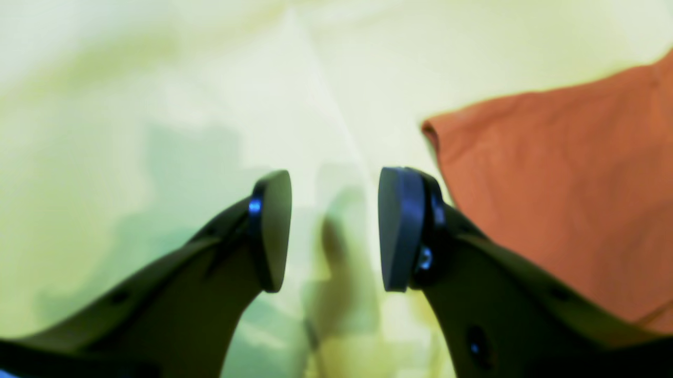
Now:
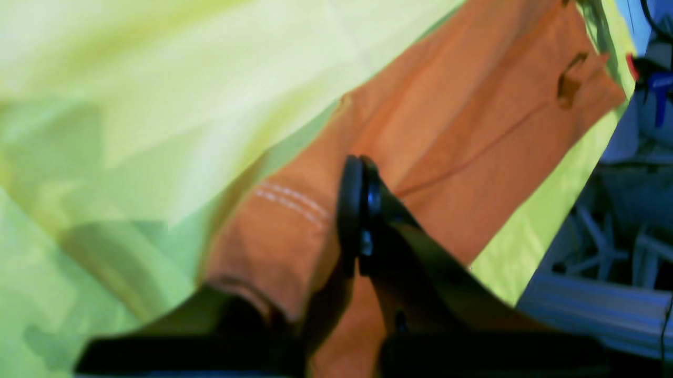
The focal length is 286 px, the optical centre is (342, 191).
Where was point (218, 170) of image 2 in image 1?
[459, 79]
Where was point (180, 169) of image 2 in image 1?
[430, 66]
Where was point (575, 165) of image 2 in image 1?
out of view
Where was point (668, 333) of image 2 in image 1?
out of view
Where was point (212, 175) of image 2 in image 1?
[453, 81]
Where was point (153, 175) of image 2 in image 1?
[409, 64]
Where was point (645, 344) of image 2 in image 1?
out of view
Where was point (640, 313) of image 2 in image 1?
out of view
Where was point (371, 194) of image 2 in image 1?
on the gripper
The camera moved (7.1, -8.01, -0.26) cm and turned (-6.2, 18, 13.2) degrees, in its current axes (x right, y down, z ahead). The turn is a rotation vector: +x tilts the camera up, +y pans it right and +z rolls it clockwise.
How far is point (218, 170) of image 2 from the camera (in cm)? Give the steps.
Same point in image 1: (459, 79)
Lens distortion: small
With the camera's turn undone = (459, 79) rotated by (6.2, -18, -13.2) degrees = (336, 36)
Disparity in y = 36 - 170 = -134 px
Pixels from centre = 36 - 191 = -155 px
Depth = (focal length * move down - pixels from centre * move ahead) / disparity = (286 * (-8.01) - (-155) * (-0.26)) / (-134) = (-2290.86 - 40.3) / (-134) = -2331.16 / (-134) = 17.4 cm
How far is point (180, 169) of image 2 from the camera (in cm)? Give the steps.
Same point in image 1: (430, 66)
Lens distortion: small
With the camera's turn undone = (430, 66) rotated by (6.2, -18, -13.2) degrees = (306, 25)
Disparity in y = 25 - 169 = -144 px
Pixels from centre = 25 - 191 = -166 px
Depth = (focal length * move down - pixels from centre * move ahead) / disparity = (286 * (-8.01) - (-166) * (-0.26)) / (-144) = (-2290.86 - 43.16) / (-144) = -2334.02 / (-144) = 16.2 cm
